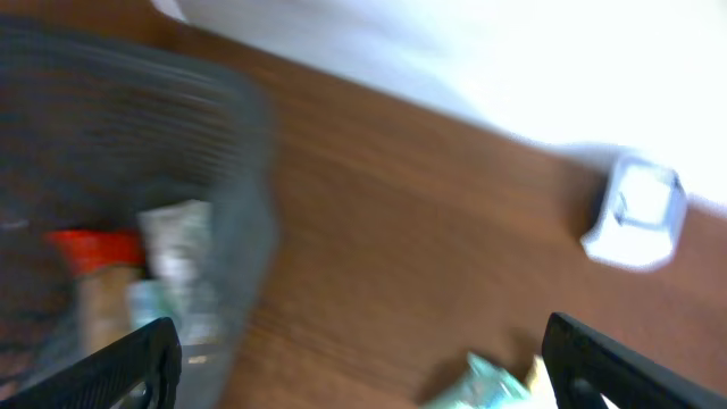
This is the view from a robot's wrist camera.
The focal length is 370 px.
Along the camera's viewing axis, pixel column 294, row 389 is 18 inches out.
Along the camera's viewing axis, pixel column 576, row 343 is 3 inches out.
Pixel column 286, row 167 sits 22 inches from the camera.
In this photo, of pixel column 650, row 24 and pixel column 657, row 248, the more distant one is pixel column 657, row 248.
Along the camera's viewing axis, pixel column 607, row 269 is 20 inches out.
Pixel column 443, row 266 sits 20 inches from the camera.
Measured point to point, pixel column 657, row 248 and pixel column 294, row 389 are 20 inches apart.
